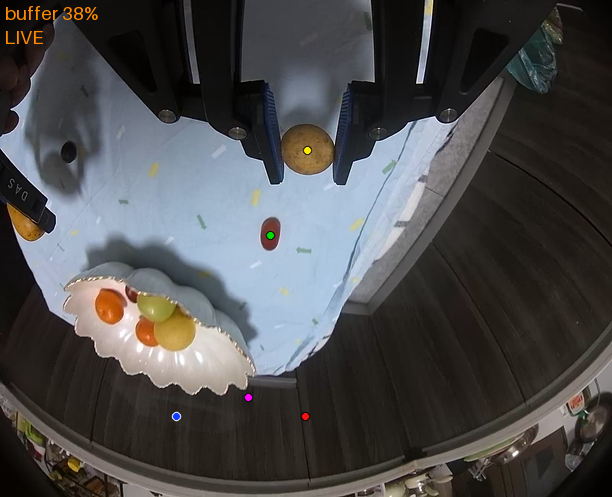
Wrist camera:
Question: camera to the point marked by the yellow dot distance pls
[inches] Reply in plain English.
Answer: The point marked by the yellow dot is at a depth of 3.9 inches.

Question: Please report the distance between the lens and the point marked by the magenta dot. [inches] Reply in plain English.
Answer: The point marked by the magenta dot appears at a camera distance of 21.3 inches.

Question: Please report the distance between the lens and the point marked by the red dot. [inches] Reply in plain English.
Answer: The photo places the point marked by the red dot at a depth of 21.5 inches.

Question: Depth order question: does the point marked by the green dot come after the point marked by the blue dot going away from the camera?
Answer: No

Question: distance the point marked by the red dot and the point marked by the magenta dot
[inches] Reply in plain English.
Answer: The vector from the point marked by the red dot to the point marked by the magenta dot has a length of 7.0 inches.

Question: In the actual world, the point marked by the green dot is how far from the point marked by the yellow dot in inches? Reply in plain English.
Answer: The estimated distance from the point marked by the yellow dot to the point marked by the green dot is 4.6 inches.

